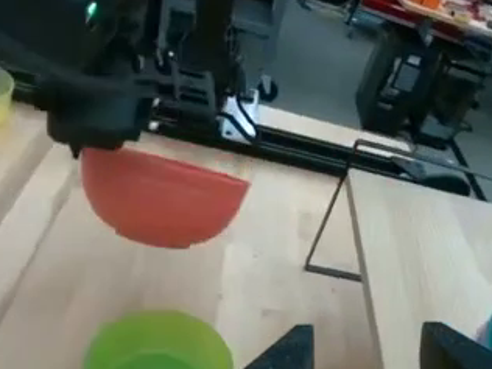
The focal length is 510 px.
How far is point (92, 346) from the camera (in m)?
0.400
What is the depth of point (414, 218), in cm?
49.5
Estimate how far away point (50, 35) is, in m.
0.243
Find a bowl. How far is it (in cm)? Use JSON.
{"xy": [162, 195], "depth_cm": 38.9}
